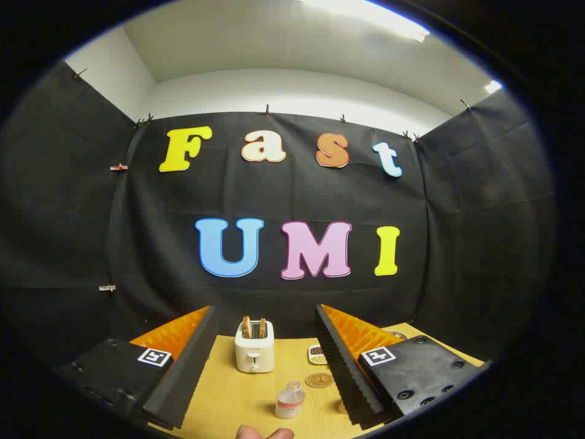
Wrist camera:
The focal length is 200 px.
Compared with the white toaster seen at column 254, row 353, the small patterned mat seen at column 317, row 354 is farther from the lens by 12.0 centimeters.
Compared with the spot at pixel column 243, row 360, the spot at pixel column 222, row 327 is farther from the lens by 31.4 centimeters.
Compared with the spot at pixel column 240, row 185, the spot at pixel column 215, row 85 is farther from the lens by 16.9 centimeters.
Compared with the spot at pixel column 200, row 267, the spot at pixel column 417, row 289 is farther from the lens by 22.2 centimeters.
